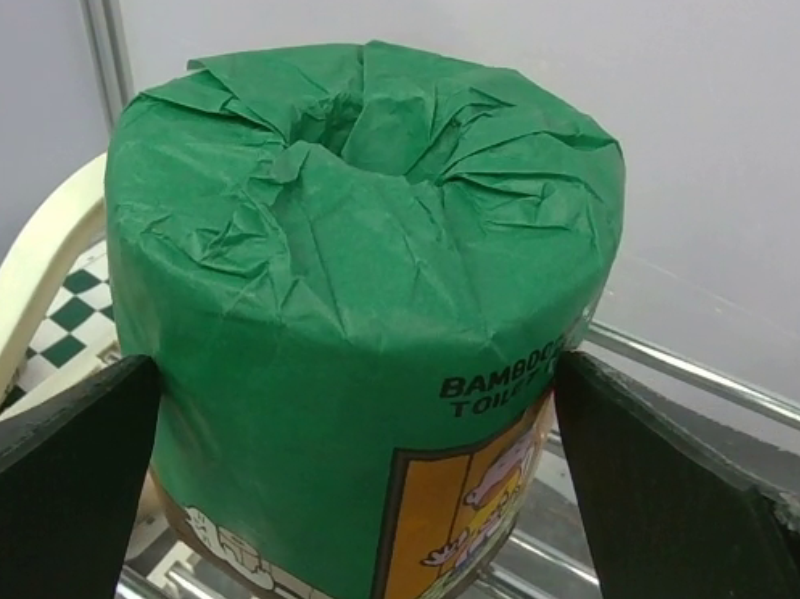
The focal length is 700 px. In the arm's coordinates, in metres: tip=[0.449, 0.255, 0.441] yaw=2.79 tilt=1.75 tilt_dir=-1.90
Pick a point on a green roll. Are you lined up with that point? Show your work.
Green roll: pixel (362, 194)
Going straight down, the gripper lands at: (356, 369)
Error right in the image ≈ -0.002 m
Error up in the image ≈ 0.006 m
Image right, in the arm's axes = (cos(yaw), sin(yaw)) = (cos(2.79), sin(2.79)) = (-0.939, 0.344)
Image up, in the arm's axes = (-sin(yaw), cos(yaw)) = (-0.344, -0.939)
Move = error right * image right + error up * image up = -0.002 * (-0.939, 0.344) + 0.006 * (-0.344, -0.939) = (0.000, -0.006) m
New position = tip + move = (0.449, 0.255) + (0.000, -0.006) = (0.449, 0.249) m
Length of the move = sqrt(0.000^2 + (-0.006)^2) = 0.006 m
Lined up (within 0.02 m)? 0.006 < 0.02, so yes
